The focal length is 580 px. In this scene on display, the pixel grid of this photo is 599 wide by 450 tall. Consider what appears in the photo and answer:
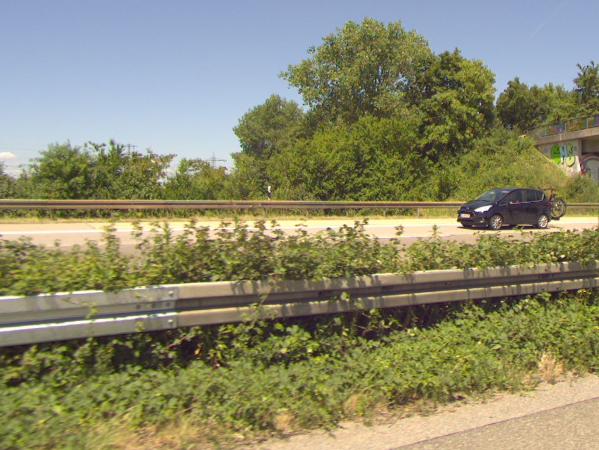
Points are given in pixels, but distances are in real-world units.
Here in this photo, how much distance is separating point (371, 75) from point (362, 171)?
24839 millimetres

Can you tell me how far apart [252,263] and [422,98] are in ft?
160

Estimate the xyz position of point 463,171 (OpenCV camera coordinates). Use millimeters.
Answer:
(13849, -4301, 47337)

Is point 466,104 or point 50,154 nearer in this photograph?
point 50,154

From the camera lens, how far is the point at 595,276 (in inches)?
244

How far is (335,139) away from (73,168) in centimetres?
1314

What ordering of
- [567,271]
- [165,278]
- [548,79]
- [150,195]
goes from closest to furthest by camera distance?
[165,278] < [567,271] < [150,195] < [548,79]

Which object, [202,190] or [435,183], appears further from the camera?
[435,183]

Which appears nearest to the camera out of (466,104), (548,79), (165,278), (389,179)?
(165,278)

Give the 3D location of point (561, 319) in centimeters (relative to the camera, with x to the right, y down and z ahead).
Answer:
(240, 83, 513)

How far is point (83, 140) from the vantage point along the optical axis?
2390cm

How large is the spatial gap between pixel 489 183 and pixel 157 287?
42460 millimetres

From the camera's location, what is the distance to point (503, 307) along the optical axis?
18.4ft

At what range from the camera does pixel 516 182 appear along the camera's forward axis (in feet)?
135

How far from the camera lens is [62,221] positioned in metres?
19.2

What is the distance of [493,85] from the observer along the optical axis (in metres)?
51.4

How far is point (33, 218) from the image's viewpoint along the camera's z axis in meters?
20.0

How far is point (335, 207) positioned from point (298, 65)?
1021 inches

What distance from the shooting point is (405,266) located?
5.03 metres

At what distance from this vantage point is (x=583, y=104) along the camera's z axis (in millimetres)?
52675

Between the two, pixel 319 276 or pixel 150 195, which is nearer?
pixel 319 276

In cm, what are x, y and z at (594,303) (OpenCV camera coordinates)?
(304, 78, 574)

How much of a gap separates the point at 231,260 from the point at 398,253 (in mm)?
1831
